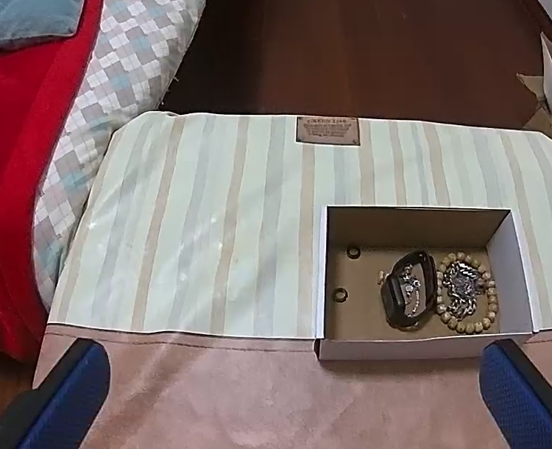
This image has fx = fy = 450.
Ranking the open cardboard box @ (323, 285) and the black wristband @ (404, 292) by distance from the camera, which comes out farther?
[a] the open cardboard box
[b] the black wristband
=> b
depth from camera for pixel (353, 110)
[a] 1169 millimetres
[b] 620 millimetres
[c] 2202 millimetres
=> a
Estimate depth: the small cloth-covered table @ (215, 447).
[a] 89 millimetres
[b] 177 millimetres
[c] 705 millimetres
[d] 354 millimetres
=> d
Could you estimate how far pixel (147, 389) is from the camera?
[a] 1533 millimetres
[b] 765 millimetres
[c] 382 millimetres
[d] 3071 millimetres
=> c
Tell me how far into the scene pixel (254, 56) sits, measured from the camera.
[a] 1302 millimetres
[b] 2840 millimetres
[c] 6193 millimetres
=> a
Answer this for the image: pixel (243, 42) closer to the camera than pixel (397, 117)?
[a] No
[b] Yes
=> a
